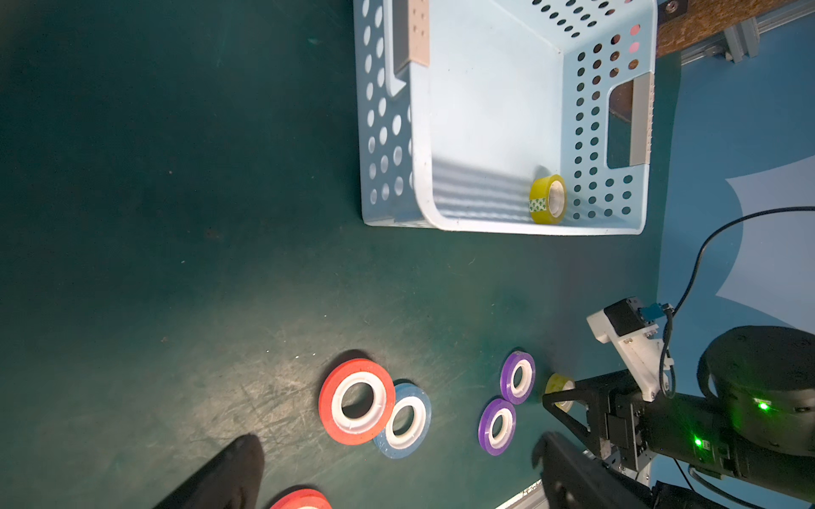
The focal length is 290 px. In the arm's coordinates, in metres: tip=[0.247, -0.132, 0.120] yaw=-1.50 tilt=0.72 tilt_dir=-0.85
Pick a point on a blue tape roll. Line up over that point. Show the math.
Blue tape roll: at (394, 446)
Where the gripper would land: (306, 343)
Gap right in the picture ≈ 0.065 m
Gap up in the picture ≈ -0.088 m
Picture right, in the arm's axes = (cos(yaw), sin(yaw)) = (cos(-1.50), sin(-1.50)) = (0.071, -0.997)
Picture up, in the arm's axes = (-sin(yaw), cos(yaw)) = (0.997, 0.071)
Move = gap right * picture right + gap up * picture up = 0.065 * (0.071, -0.997) + (-0.088) * (0.997, 0.071) = (-0.083, -0.071) m
New position = tip + move = (0.247, -0.132) + (-0.083, -0.071) = (0.164, -0.203) m
Distance to move = sqrt((-0.083)^2 + (-0.071)^2) = 0.109 m
Lined up before moving (within 0.02 m)? 0.109 >= 0.02, so no
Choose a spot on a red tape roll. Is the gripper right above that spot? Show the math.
Red tape roll: at (352, 432)
Where the gripper would land: (306, 343)
Gap right in the picture ≈ 0.028 m
Gap up in the picture ≈ -0.061 m
Picture right, in the arm's axes = (cos(yaw), sin(yaw)) = (cos(-1.50), sin(-1.50)) = (0.071, -0.997)
Picture up, in the arm's axes = (-sin(yaw), cos(yaw)) = (0.997, 0.071)
Move = gap right * picture right + gap up * picture up = 0.028 * (0.071, -0.997) + (-0.061) * (0.997, 0.071) = (-0.059, -0.032) m
New position = tip + move = (0.247, -0.132) + (-0.059, -0.032) = (0.188, -0.164) m
Distance to move = sqrt((-0.059)^2 + (-0.032)^2) = 0.067 m
Lined up (within 0.02 m)? 0.067 >= 0.02, so no
